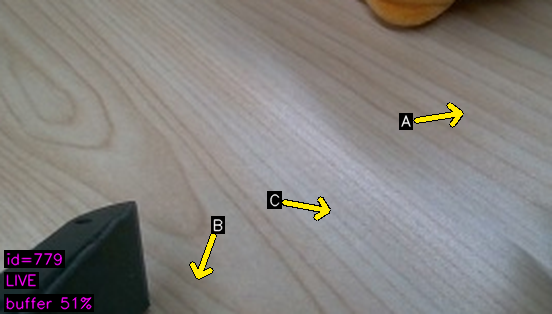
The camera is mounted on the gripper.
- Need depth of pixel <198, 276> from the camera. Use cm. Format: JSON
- {"result_cm": 10.0}
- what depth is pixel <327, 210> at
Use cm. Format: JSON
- {"result_cm": 10.6}
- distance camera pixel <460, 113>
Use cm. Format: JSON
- {"result_cm": 11.8}
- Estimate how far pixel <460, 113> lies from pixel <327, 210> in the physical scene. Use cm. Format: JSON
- {"result_cm": 4.7}
